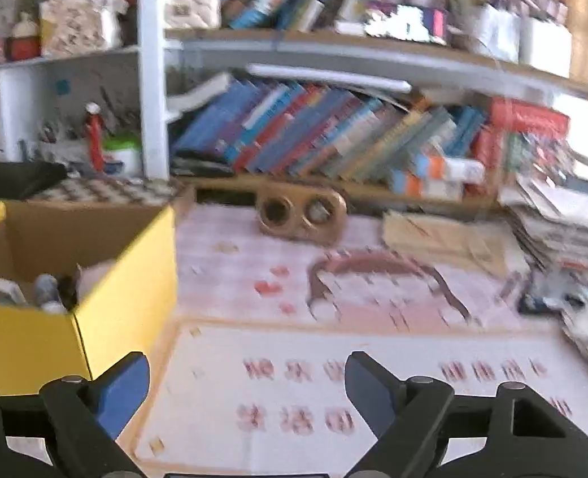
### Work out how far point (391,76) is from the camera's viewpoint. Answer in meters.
Approximately 0.845 meters.

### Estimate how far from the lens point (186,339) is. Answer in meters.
Roughly 0.414 meters.

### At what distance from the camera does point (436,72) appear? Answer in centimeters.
The depth is 84.0 centimeters.

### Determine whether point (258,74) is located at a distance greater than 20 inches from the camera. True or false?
true

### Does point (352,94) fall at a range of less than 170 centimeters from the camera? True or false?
true

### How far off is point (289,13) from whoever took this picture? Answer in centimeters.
About 71.3 centimeters from the camera.

